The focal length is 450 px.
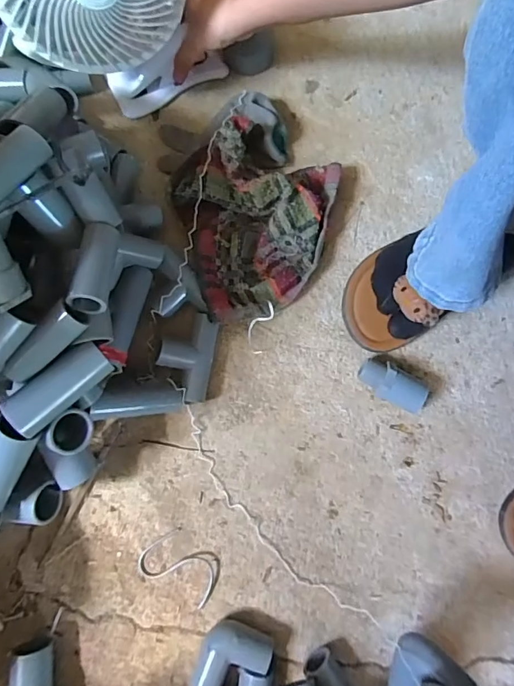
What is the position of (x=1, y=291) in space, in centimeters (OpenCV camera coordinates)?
(-16.2, -3.4, 28.2)

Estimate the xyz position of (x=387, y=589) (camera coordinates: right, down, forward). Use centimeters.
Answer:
(12.1, 22.3, 45.8)

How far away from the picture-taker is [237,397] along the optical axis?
0.475 m

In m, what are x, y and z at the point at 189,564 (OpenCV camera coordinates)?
(-0.064, 0.201, 0.454)

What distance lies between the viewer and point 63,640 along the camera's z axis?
45.0 cm

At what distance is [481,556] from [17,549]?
44.0 cm

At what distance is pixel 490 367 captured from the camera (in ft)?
1.595

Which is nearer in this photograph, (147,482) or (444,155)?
(147,482)

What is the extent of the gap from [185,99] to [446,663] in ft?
1.963

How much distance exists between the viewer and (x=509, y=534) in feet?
1.485

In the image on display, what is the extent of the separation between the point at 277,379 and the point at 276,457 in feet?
0.247

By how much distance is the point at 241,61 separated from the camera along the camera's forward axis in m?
0.516

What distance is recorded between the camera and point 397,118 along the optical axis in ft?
1.718

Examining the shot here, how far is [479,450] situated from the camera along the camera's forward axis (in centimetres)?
47.5

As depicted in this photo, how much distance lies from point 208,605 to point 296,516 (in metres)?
0.111

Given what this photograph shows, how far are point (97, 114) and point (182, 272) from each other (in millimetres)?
245

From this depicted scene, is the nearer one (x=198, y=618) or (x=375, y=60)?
(x=198, y=618)

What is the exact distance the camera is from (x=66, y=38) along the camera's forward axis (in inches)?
14.83

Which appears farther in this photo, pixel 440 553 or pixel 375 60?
pixel 375 60

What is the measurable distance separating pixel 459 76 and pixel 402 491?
492mm

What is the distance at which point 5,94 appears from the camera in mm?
425
